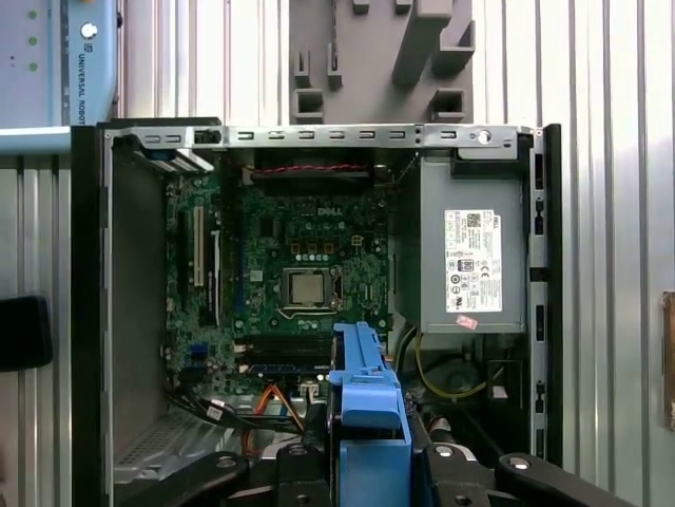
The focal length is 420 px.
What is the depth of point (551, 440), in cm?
30.5
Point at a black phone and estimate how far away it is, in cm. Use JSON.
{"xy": [24, 316], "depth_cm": 46.0}
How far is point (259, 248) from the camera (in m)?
0.457
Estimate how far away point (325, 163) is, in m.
0.316
